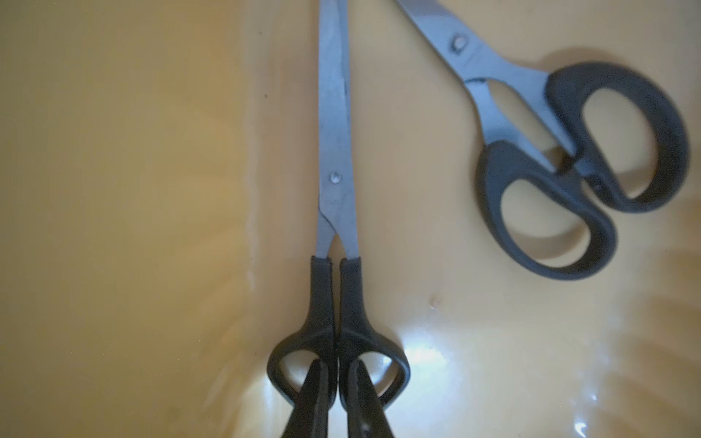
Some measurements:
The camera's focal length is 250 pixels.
Operator: what depth is the spot at (350, 333) at
Report lengths in millimeters. No need to be exact.
Robot: 88 mm.
Operator: what depth is the spot at (479, 93) at
Report lengths in millimeters. No need to be exact.
Robot: 76 mm.
Operator: what depth is the spot at (569, 282) at
Report lengths in millimeters. No need to be exact.
Robot: 88 mm.
Operator: what depth is the spot at (371, 271) at
Report lengths in millimeters. No need to be exact.
Robot: 93 mm.
Operator: what depth is the spot at (485, 319) at
Report lengths in millimeters. No need to be exact.
Robot: 93 mm.
Operator: what depth is the spot at (268, 372) at
Report lengths in millimeters. No need to be exact.
Robot: 94 mm.
Operator: How far from the spot at (479, 93) is the spot at (569, 282), in millimeters? No need to be exact.
Robot: 70 mm.
